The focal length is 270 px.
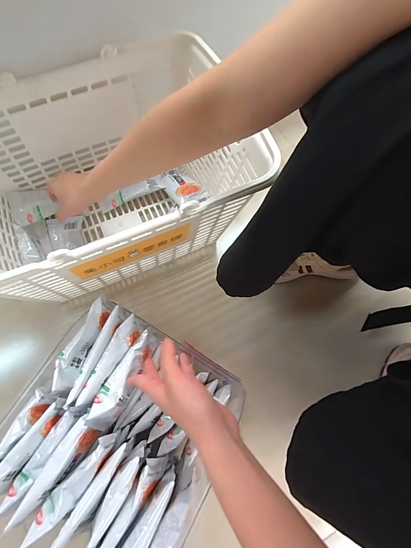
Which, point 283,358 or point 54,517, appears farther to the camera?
point 283,358

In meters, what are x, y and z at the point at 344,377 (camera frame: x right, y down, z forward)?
(0.236, 0.179, 0.503)

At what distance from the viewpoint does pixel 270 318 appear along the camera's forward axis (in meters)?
0.533

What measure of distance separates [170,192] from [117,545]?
0.523m

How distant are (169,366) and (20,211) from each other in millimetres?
444

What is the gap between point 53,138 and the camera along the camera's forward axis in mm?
449

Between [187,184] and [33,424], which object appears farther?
[187,184]

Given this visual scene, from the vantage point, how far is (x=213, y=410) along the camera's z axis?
0.249 meters

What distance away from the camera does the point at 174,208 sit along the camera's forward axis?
0.533 metres

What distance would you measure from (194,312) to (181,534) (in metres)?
0.309

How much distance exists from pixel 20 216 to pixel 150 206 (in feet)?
0.835

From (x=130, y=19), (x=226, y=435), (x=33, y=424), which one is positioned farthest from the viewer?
(x=130, y=19)

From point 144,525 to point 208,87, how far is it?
0.452 metres

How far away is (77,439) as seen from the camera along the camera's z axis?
31.0 centimetres

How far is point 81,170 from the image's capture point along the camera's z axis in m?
0.521

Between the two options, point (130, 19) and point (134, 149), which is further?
point (130, 19)

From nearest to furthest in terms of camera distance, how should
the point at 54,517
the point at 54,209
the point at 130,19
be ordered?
1. the point at 54,517
2. the point at 130,19
3. the point at 54,209

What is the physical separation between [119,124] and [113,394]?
1.508 feet

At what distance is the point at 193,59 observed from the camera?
42.3cm

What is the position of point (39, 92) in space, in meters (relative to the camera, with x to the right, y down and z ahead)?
(-0.256, -0.278, 0.385)

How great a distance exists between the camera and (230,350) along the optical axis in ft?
1.662

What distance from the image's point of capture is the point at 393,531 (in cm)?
24.0

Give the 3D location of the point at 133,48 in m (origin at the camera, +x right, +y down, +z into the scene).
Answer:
(-0.113, -0.346, 0.401)
